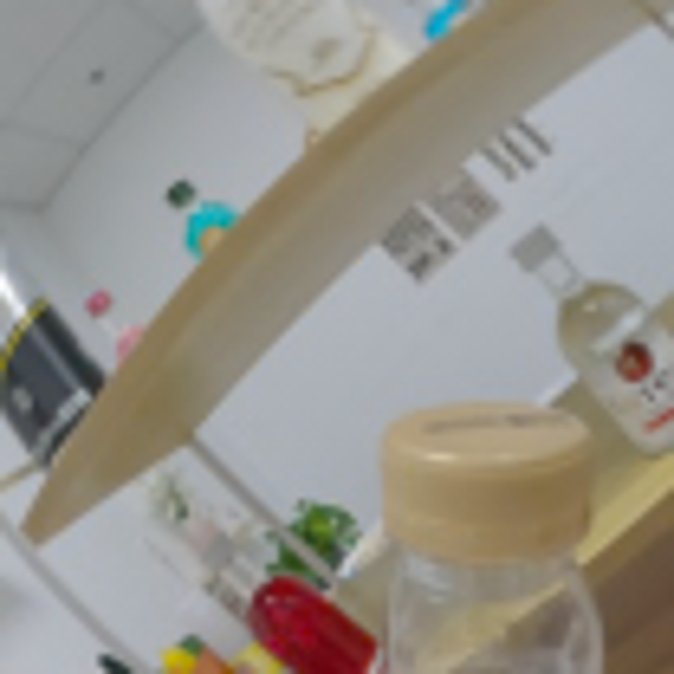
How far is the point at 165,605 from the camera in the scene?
1248 mm

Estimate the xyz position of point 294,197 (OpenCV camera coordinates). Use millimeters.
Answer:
(-15, -46, 185)

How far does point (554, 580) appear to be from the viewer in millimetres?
80

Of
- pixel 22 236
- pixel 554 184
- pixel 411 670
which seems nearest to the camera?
pixel 411 670

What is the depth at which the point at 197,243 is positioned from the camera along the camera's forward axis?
32.9 centimetres

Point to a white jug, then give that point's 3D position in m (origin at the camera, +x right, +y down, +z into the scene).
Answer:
[268,9], at (-0.035, -0.133, 0.200)

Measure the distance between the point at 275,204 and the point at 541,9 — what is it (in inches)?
4.59

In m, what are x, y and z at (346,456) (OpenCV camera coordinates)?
(0.029, 0.450, 2.117)

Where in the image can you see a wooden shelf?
(392, 184)

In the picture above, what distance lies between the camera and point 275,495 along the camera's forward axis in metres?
2.149

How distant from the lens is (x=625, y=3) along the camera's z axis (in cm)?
23.2

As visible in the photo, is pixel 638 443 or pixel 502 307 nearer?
pixel 638 443

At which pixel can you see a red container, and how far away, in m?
(314, 638), 0.219 m

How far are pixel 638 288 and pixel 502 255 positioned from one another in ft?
1.711

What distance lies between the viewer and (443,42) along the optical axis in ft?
0.557

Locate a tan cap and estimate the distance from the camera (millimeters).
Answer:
[482, 476], 72 millimeters

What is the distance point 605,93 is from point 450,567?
221.2 cm

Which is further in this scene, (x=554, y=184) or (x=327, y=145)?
(x=554, y=184)

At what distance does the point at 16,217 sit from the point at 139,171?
0.580 meters

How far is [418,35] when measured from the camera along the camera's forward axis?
76.67 inches

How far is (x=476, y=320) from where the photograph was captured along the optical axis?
1.985m
